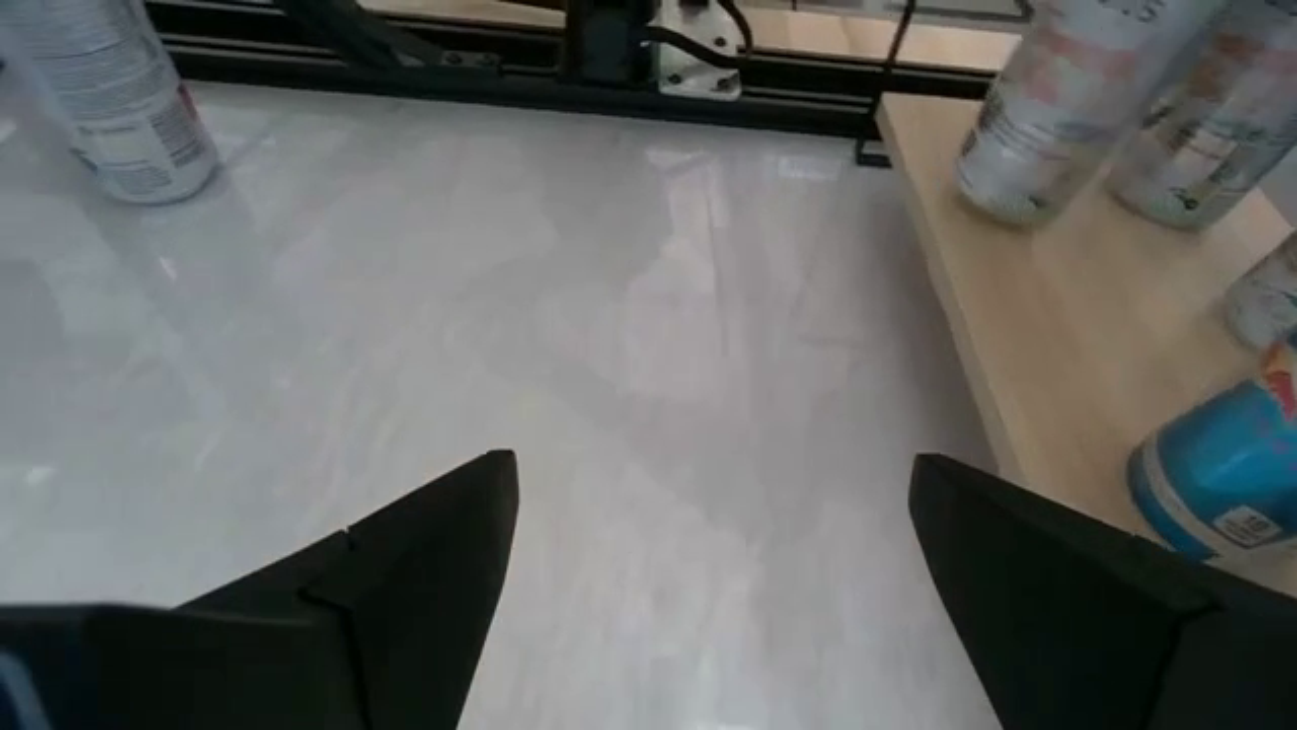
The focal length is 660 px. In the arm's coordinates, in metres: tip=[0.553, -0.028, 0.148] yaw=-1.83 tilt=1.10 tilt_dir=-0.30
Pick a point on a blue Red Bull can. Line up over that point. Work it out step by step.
Blue Red Bull can: at (1212, 467)
Spot straight below the gripper: (652, 708)
Offset right in the image ≈ 0.160 m
Offset up in the image ≈ 0.049 m
Image right, in the arm's axes = (cos(yaw), sin(yaw)) = (cos(-1.83), sin(-1.83)) = (-0.256, -0.967)
Image up, in the arm's axes = (-sin(yaw), cos(yaw)) = (0.967, -0.256)
Move = offset right × image right + offset up × image up = 0.160 × (-0.256, -0.967) + 0.049 × (0.967, -0.256) = (0.006, -0.167) m
Target = tip + move = (0.553, -0.028) + (0.006, -0.167) = (0.559, -0.195) m
Length of the move = √(0.006² + (-0.167)²) = 0.167 m
Lined up to begin with (within 0.02 m)? 0.167 ≥ 0.02, so no
